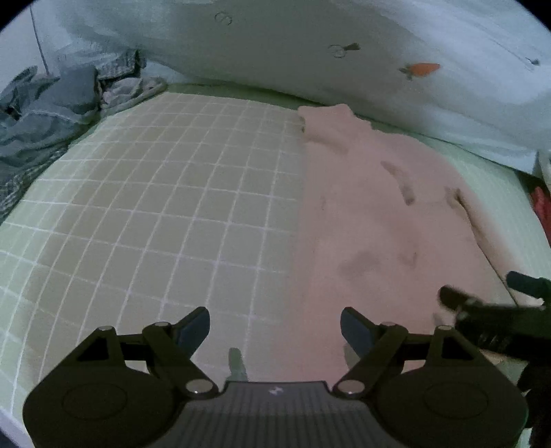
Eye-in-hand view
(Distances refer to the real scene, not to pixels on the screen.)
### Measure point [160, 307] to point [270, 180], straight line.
18.4 centimeters

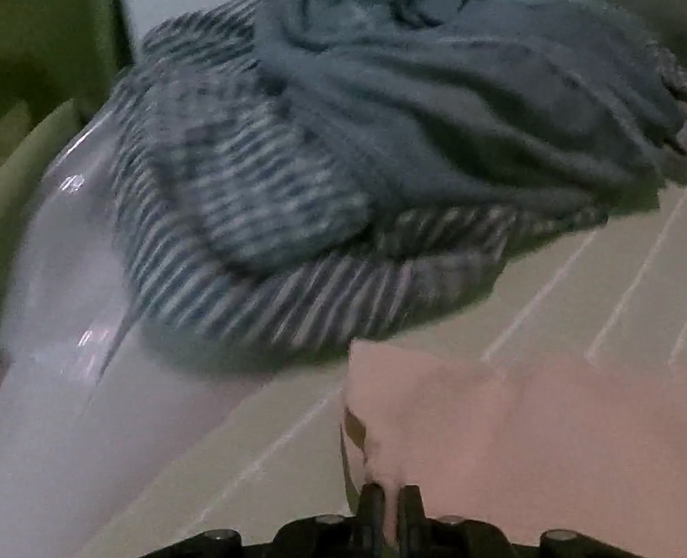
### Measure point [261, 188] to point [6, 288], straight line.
14.3 centimeters

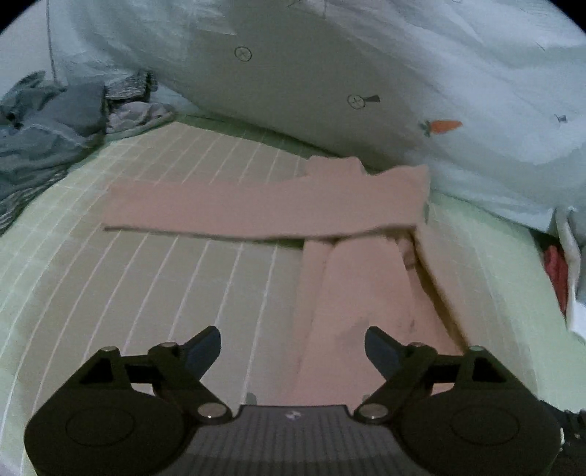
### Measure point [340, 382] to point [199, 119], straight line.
53.3 centimeters

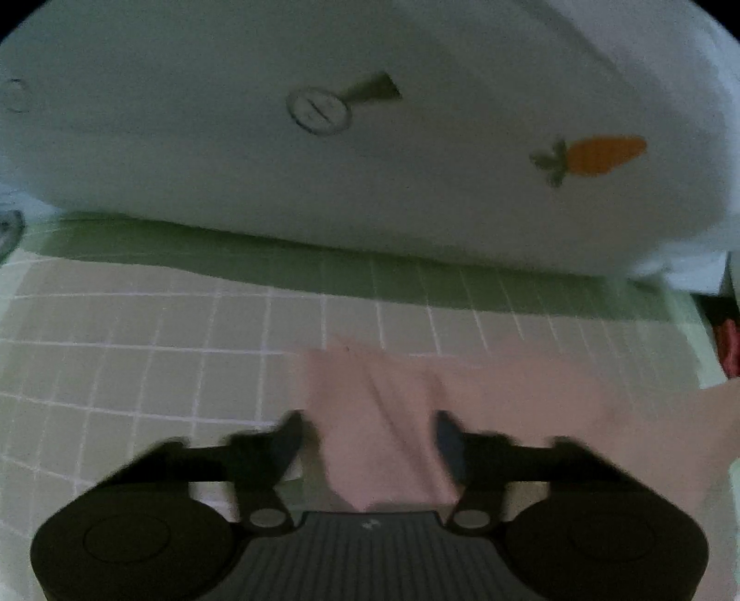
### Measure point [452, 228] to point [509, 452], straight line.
14.2 centimeters

